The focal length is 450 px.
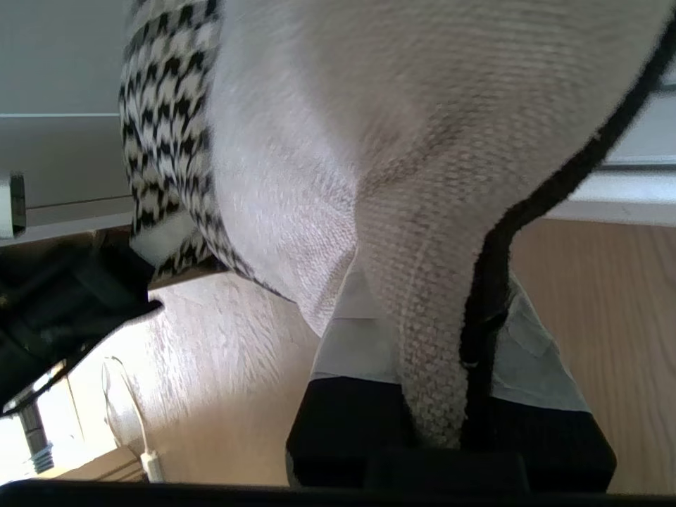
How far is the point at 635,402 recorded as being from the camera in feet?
1.052

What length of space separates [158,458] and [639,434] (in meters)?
1.287

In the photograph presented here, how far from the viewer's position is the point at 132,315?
345 mm

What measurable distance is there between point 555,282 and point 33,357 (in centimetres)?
38.2

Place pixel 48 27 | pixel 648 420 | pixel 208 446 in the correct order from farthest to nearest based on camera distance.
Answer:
1. pixel 208 446
2. pixel 48 27
3. pixel 648 420

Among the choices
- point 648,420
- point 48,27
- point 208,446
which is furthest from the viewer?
point 208,446

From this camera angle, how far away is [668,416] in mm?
305

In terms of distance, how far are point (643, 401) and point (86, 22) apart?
23.22 inches

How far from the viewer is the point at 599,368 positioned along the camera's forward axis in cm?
33.6

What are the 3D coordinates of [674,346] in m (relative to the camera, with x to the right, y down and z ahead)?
(0.233, 0.064, 0.293)

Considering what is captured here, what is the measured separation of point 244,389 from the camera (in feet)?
2.673

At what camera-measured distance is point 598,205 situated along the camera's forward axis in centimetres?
27.1

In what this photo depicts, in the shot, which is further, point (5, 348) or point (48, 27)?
point (48, 27)

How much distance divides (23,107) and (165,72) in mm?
315

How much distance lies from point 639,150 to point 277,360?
0.577m

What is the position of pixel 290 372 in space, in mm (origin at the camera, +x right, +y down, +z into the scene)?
(-68, 175, 687)

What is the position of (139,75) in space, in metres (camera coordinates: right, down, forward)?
(-0.098, -0.089, 0.239)

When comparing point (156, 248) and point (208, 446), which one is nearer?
point (156, 248)

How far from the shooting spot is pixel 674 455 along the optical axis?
307 mm

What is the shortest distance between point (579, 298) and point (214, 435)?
83.8 cm

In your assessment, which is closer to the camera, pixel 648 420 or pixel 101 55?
pixel 648 420

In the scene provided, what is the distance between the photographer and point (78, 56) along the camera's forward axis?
18.23 inches

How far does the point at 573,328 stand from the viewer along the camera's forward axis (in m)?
0.345
